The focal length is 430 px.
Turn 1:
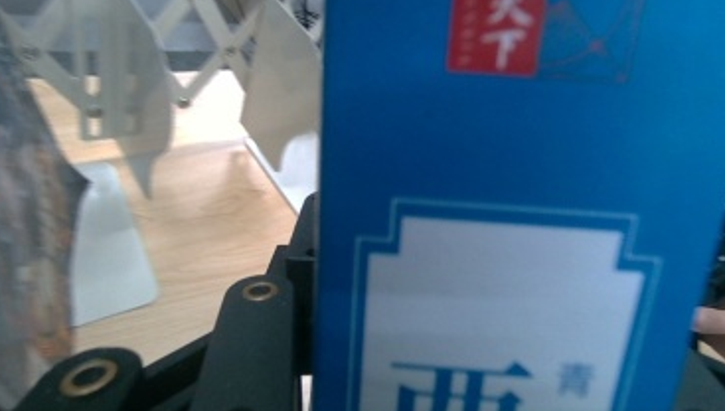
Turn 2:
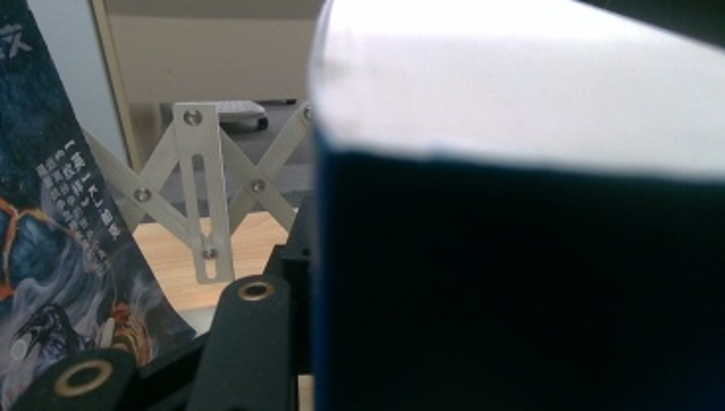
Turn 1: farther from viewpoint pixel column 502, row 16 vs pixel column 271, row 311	pixel column 271, row 311
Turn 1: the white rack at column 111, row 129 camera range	33 cm
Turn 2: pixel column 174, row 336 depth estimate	27 cm
